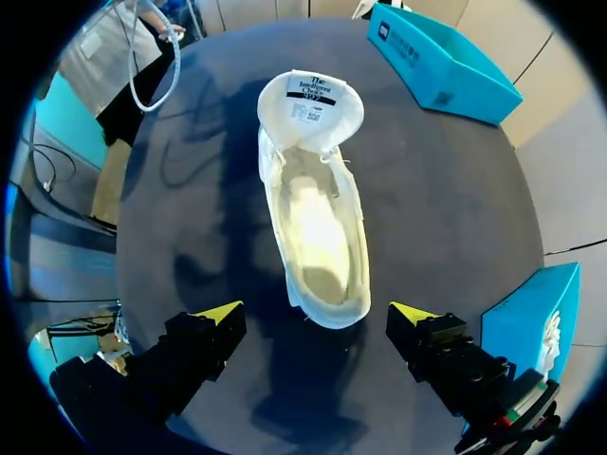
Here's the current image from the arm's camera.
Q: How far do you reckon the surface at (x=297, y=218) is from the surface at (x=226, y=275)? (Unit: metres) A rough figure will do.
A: Roughly 0.12m in a straight line.
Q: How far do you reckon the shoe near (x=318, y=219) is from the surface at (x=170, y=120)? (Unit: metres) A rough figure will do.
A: Roughly 0.39m in a straight line.
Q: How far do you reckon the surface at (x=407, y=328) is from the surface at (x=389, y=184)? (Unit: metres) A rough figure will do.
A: Roughly 0.23m in a straight line.
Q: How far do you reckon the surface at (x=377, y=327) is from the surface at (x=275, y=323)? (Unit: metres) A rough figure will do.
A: Roughly 0.13m in a straight line.
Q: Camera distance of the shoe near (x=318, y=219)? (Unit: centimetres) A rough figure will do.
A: About 24cm.
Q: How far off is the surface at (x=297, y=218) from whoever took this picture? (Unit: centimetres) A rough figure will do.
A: I'd estimate 23cm.
